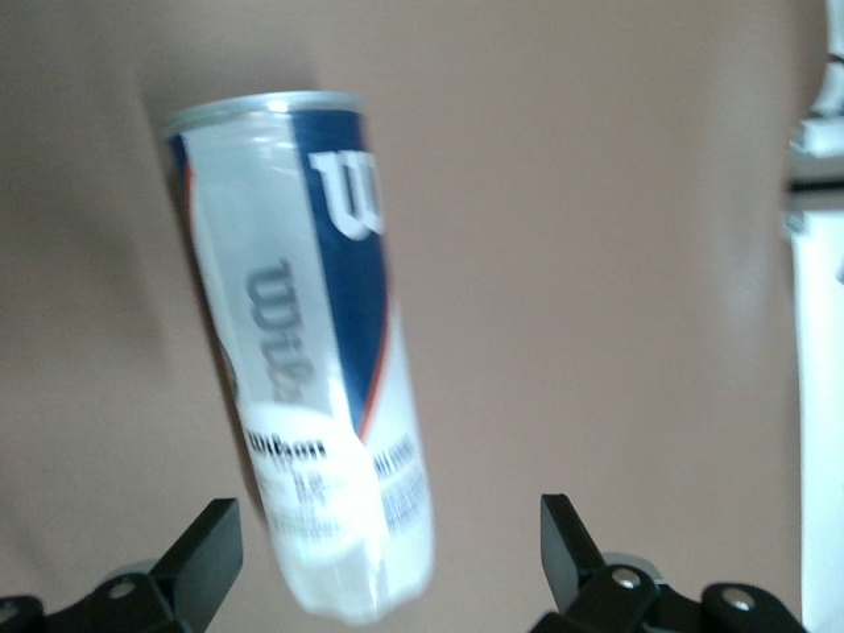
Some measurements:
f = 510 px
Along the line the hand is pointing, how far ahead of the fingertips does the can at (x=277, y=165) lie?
3.2 cm.
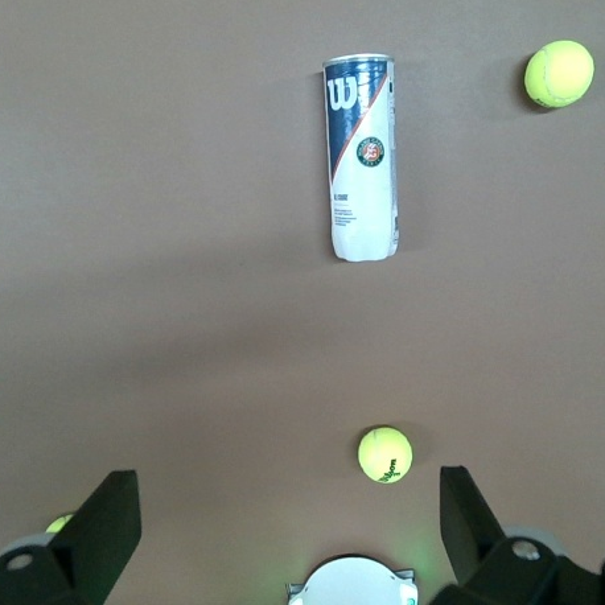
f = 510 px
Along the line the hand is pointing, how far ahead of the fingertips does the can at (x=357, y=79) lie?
37.7 cm.
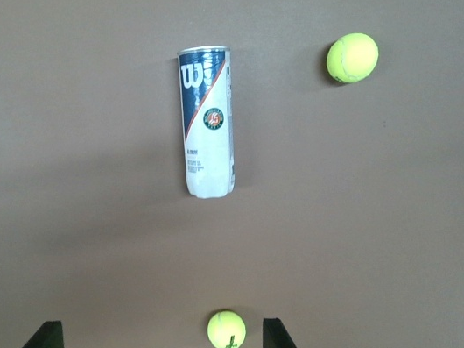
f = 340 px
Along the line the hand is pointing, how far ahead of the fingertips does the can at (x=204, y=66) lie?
31.6 cm.
